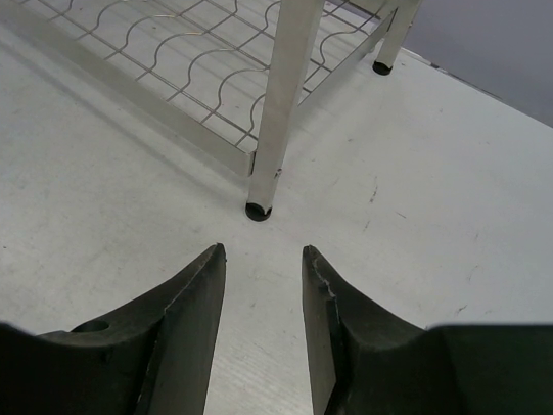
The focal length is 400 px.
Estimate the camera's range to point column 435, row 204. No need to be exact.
39 cm

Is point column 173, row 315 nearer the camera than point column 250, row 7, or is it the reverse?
point column 173, row 315

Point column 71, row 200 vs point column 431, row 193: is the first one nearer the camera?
yep

